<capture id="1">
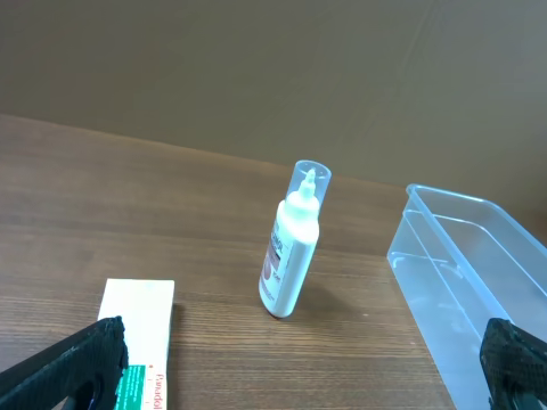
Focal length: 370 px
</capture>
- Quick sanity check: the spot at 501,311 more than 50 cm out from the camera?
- No
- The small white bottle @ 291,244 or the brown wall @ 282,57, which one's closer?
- The small white bottle
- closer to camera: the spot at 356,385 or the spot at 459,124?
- The spot at 356,385
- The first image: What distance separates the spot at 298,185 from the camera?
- 29.0 cm
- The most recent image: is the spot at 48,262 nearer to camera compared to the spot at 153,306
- No
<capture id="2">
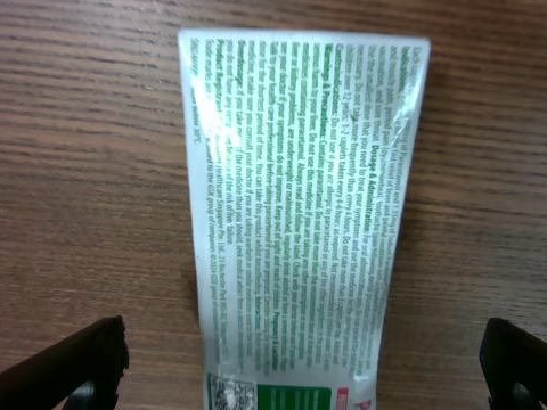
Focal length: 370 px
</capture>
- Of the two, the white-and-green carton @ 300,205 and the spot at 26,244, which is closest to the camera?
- The white-and-green carton @ 300,205
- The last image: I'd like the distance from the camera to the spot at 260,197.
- 8.4 cm
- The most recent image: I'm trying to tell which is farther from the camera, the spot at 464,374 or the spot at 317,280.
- The spot at 464,374
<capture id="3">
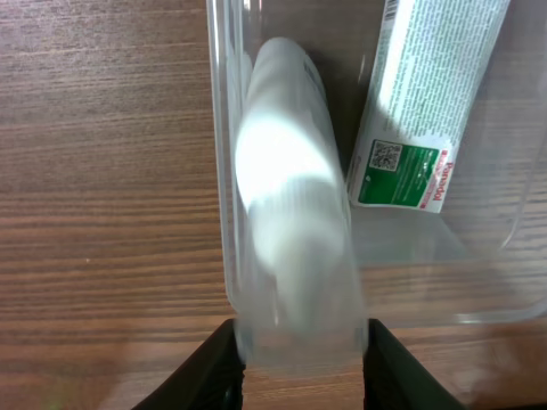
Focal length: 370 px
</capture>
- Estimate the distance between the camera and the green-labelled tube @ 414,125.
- 16.8 cm
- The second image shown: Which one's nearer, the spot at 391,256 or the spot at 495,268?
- The spot at 391,256
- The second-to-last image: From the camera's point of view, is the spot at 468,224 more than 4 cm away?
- Yes
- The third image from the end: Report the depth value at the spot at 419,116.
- 59.2 cm
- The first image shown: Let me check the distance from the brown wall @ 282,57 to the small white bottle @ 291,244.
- 34.3 cm
